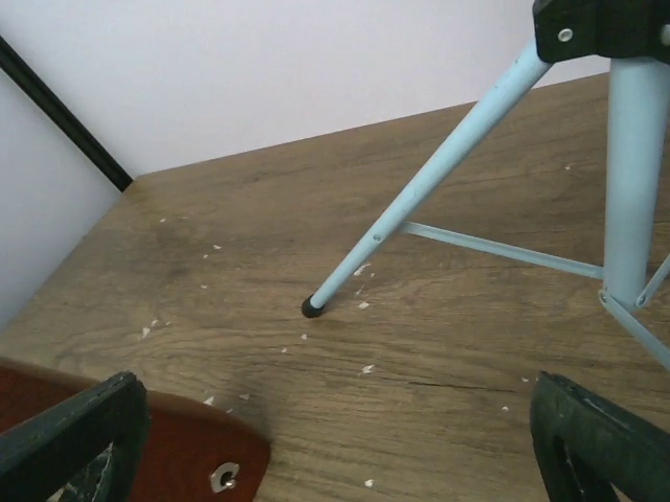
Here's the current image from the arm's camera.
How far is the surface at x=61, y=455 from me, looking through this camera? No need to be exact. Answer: around 7 centimeters
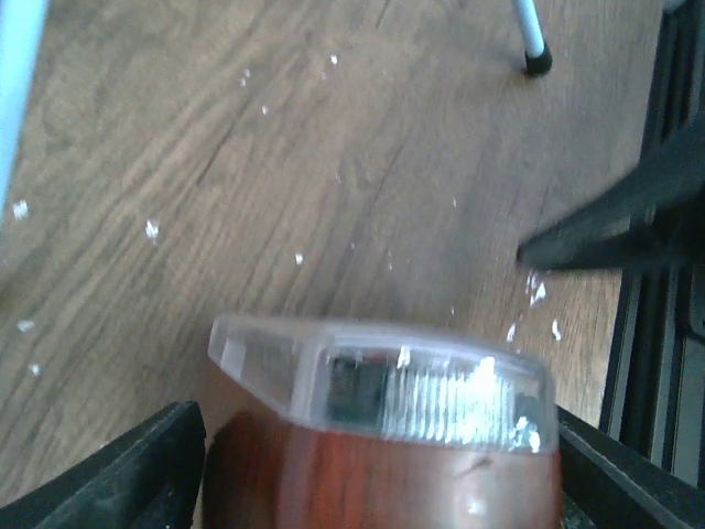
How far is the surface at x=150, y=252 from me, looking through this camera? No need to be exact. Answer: around 24 centimeters
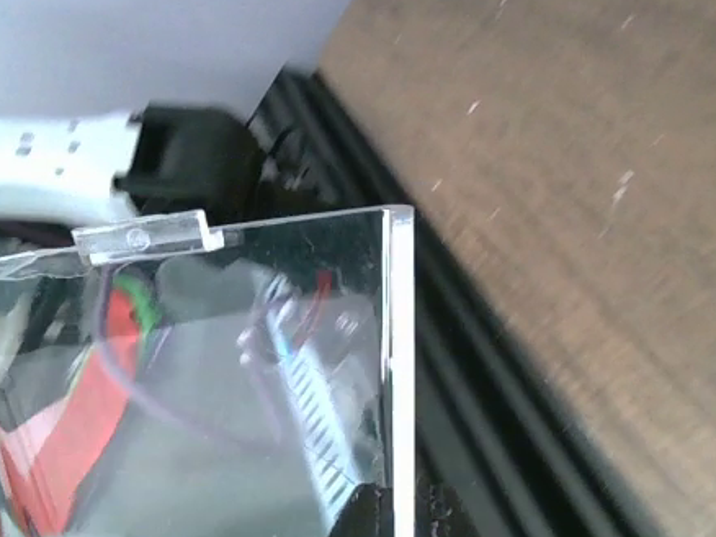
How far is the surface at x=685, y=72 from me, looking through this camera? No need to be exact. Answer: around 29 centimeters
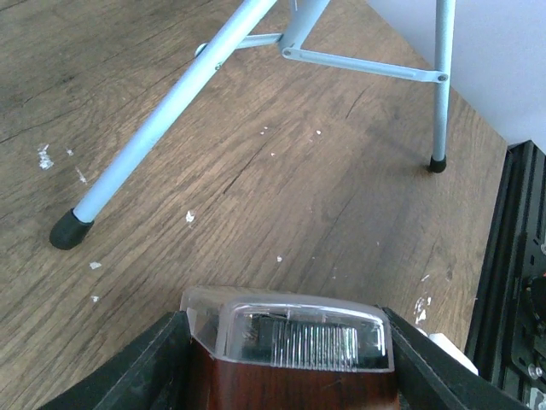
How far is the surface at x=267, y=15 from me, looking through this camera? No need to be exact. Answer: around 40 centimeters
